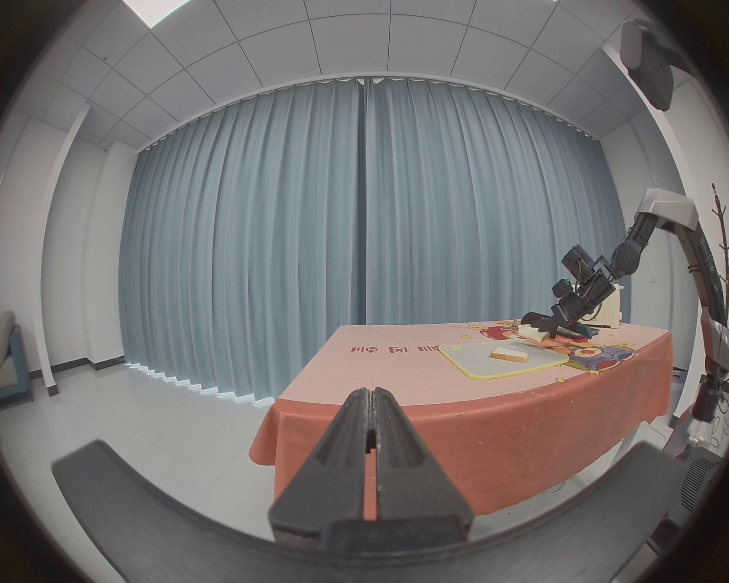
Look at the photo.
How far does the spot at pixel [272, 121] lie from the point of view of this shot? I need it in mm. Around 1318 millimeters
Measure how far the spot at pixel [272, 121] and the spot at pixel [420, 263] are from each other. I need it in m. Around 1.758 meters
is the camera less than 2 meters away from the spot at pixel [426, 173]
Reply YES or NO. YES
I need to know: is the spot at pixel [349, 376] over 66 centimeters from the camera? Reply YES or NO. NO
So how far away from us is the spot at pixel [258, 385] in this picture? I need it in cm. Around 133.4 centimeters
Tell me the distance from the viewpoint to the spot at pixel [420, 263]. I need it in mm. Around 1283 millimeters
